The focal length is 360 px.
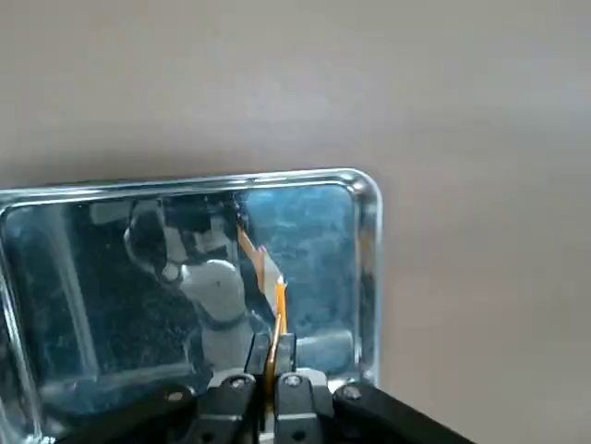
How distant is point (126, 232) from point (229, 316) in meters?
0.097

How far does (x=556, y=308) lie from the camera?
34.6cm

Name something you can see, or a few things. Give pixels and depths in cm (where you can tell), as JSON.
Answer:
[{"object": "tray", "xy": [369, 241], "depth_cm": 28.8}, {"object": "thin orange brush", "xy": [278, 300]}]

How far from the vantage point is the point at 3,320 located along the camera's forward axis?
233 millimetres

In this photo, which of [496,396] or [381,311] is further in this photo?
[496,396]

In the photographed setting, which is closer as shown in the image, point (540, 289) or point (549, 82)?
point (549, 82)

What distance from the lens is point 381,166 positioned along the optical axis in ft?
0.912

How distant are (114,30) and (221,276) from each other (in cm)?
17.5

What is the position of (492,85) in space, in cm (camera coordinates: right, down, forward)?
(15.7, -11.0, 28.4)

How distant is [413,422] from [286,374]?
0.135 ft

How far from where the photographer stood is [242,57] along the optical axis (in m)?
0.240

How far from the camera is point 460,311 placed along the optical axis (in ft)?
1.056

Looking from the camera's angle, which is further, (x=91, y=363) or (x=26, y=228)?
(x=91, y=363)

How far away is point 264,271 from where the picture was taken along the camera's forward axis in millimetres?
272

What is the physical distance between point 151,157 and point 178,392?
17.7 cm

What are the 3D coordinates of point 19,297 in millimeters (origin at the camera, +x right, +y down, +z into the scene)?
(-184, 49, 236)

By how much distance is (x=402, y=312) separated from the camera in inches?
12.18

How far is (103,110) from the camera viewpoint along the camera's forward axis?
0.228m
